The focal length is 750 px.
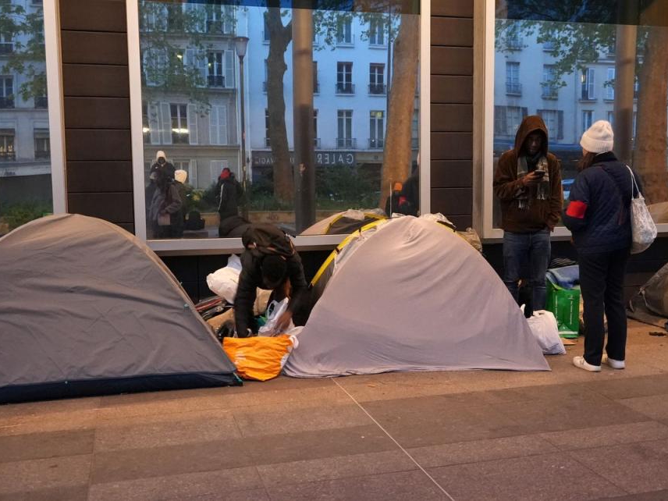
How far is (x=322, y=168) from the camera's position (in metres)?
7.75

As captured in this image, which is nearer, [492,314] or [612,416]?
[612,416]

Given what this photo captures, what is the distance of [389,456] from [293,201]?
401cm

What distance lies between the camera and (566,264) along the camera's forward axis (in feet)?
25.2

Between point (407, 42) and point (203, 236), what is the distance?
9.44ft

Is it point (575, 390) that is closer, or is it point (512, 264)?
point (575, 390)

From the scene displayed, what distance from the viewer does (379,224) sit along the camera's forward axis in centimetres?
624

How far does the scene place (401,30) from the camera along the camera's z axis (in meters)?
7.74

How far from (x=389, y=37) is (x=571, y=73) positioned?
2187 millimetres

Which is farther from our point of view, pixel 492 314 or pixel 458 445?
pixel 492 314

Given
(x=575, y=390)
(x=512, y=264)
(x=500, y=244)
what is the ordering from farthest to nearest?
(x=500, y=244), (x=512, y=264), (x=575, y=390)

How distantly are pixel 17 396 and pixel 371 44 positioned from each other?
4.87m

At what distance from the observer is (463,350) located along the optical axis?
5.75 metres

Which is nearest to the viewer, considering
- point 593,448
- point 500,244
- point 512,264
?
point 593,448

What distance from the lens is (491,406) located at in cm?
492

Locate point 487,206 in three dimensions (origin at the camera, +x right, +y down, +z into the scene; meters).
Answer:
(1.57, -0.45, 7.70)

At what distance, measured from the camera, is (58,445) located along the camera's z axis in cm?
429

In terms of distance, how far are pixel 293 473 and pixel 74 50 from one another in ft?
15.1

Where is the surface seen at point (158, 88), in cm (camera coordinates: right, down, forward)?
(-168, -155, 714)

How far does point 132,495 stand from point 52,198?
3.77 meters

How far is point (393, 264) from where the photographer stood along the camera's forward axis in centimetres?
583

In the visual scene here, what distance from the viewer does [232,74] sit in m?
7.47

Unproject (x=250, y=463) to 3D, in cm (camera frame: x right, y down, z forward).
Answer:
(-45, 114, 401)
